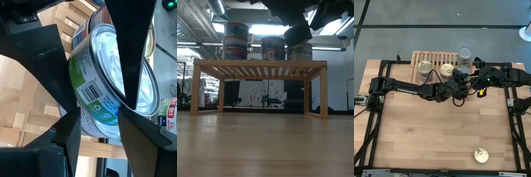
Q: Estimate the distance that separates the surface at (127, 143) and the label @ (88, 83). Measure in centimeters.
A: 5.0
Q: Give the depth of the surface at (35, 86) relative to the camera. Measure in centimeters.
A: 19.7
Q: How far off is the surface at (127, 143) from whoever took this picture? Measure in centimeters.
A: 8.9
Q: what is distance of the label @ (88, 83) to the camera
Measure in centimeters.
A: 12.0
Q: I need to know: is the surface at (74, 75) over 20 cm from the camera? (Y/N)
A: N
